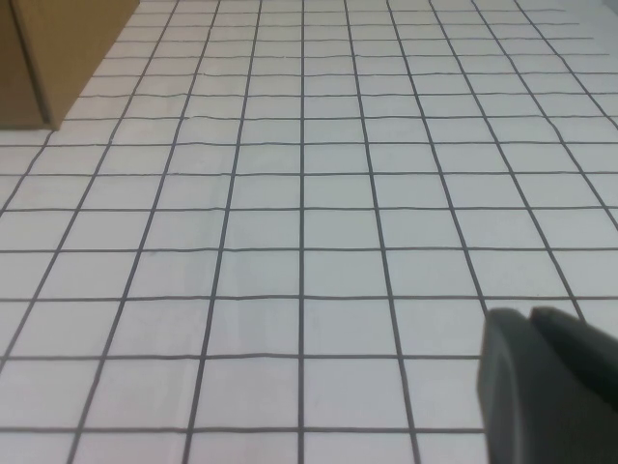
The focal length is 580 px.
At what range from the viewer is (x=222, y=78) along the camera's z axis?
518 millimetres

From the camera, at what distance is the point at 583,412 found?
0.08 m

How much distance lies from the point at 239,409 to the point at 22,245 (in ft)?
0.59

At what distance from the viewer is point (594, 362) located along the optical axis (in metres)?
0.09

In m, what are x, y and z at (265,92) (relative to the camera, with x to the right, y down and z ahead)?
(-0.031, -0.124, 0.497)

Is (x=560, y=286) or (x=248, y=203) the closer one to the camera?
(x=560, y=286)

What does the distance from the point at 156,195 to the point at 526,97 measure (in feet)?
1.02

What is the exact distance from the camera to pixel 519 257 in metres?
0.34

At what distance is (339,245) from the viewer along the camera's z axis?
34.5 centimetres

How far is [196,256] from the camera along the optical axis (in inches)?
13.32

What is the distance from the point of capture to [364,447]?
0.25m

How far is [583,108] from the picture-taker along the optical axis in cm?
46.8

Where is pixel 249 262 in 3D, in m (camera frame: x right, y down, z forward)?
(-0.030, 0.014, 0.334)

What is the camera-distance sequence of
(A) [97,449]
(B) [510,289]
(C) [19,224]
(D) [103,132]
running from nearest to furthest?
(A) [97,449], (B) [510,289], (C) [19,224], (D) [103,132]

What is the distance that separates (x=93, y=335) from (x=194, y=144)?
184mm

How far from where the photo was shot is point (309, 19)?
62.4cm

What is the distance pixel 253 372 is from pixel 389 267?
0.335ft

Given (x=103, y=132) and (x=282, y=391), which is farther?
(x=103, y=132)

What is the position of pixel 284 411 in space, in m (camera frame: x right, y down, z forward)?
(-0.007, 0.077, 0.259)

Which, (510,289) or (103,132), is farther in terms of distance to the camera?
(103,132)

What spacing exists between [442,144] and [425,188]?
58 millimetres

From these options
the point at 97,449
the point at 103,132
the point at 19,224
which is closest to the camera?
the point at 97,449

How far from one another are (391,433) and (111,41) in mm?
482
